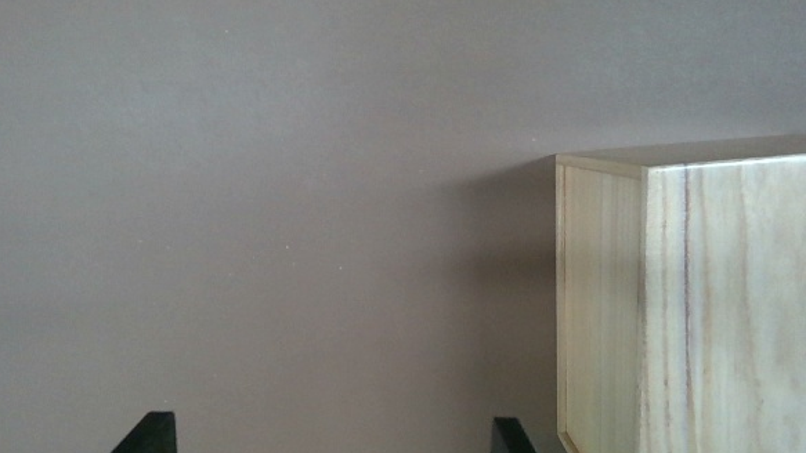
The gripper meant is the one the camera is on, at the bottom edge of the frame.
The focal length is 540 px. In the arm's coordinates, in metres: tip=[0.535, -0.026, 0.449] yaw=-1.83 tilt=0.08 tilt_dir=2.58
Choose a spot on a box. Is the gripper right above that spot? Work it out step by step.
Box: pixel (675, 337)
Going straight down, the gripper lands at: (369, 233)
Gap right in the picture ≈ 0.242 m
Gap up in the picture ≈ -0.056 m
Picture right, in the arm's axes = (cos(yaw), sin(yaw)) = (cos(-1.83), sin(-1.83)) = (-0.256, -0.967)
Picture up, in the arm's axes = (-sin(yaw), cos(yaw)) = (0.967, -0.256)
Move = gap right × picture right + gap up × picture up = 0.242 × (-0.256, -0.967) + (-0.056) × (0.967, -0.256) = (-0.116, -0.220) m
Target = tip + move = (0.535, -0.026) + (-0.116, -0.220) = (0.419, -0.246) m
Length of the move = √((-0.116)² + (-0.220)²) = 0.249 m
Lined up (within 0.02 m)? 0.249 ≥ 0.02, so no
